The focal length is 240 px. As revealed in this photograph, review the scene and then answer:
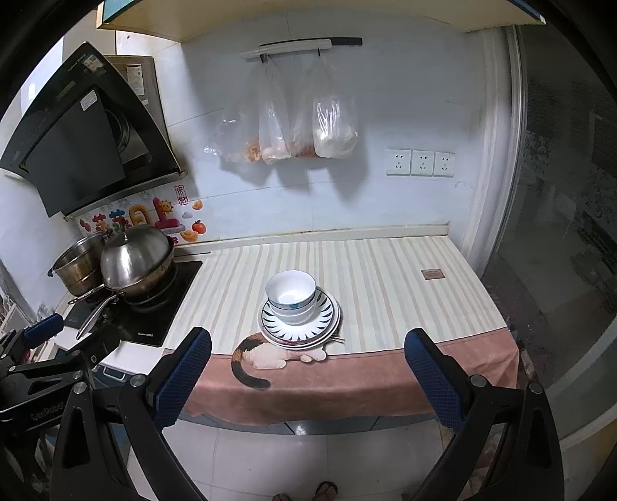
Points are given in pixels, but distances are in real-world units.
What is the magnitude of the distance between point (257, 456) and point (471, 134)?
1758 mm

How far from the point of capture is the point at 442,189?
2.608ft

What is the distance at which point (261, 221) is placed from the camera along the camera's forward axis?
35.49 inches

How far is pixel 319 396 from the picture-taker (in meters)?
0.492

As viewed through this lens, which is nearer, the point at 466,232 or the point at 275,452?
the point at 466,232

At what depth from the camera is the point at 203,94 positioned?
0.576m

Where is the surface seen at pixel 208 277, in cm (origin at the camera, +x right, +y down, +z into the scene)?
(-37.3, 4.9, 82.3)

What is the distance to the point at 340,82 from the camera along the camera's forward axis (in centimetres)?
53.2

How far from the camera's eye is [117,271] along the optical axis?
587 millimetres

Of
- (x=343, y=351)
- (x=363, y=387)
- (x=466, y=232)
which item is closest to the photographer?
(x=363, y=387)

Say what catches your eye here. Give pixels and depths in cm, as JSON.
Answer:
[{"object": "striped cloth", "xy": [385, 269], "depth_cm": 78.3}]

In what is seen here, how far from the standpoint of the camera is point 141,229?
688mm

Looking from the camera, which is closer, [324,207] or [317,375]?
[317,375]

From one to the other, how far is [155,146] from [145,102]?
17.7 centimetres

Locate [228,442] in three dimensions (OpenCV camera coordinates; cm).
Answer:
(-44.3, 98.2, 97.7)

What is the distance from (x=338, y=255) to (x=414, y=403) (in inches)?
22.31

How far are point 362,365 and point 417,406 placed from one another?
235 millimetres

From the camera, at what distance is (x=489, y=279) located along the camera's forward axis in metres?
0.775
